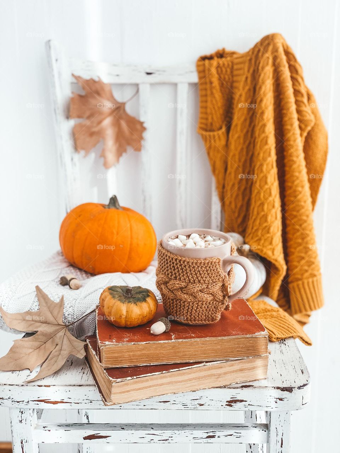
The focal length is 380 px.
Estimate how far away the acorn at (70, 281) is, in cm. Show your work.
Edges: (60, 278), (81, 285)
Physical size ≈ 4.6 cm
Size in the image = √((81 - 60)² + (285 - 278)²) = 22 px
Distance from the camera = focal length × physical size / size in the image = 380 × 4.6 / 22 = 79.5 cm
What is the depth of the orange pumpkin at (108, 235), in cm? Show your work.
Edges: (59, 237), (156, 237)
Physical size ≈ 21.7 cm
Size in the image = 156 - 59 = 97 px
Distance from the camera = focal length × physical size / size in the image = 380 × 21.7 / 97 = 85.0 cm
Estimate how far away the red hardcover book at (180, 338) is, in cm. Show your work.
Edges: (97, 338), (265, 328)
Physical size ≈ 21.7 cm
Size in the image = √((265 - 97)² + (338 - 328)²) = 168 px
Distance from the camera = focal length × physical size / size in the image = 380 × 21.7 / 168 = 49.1 cm
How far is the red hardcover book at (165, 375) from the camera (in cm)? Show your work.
Edges: (86, 359), (266, 377)
Physical size ≈ 23.2 cm
Size in the image = √((266 - 86)² + (377 - 359)²) = 181 px
Distance from the camera = focal length × physical size / size in the image = 380 × 23.2 / 181 = 48.7 cm
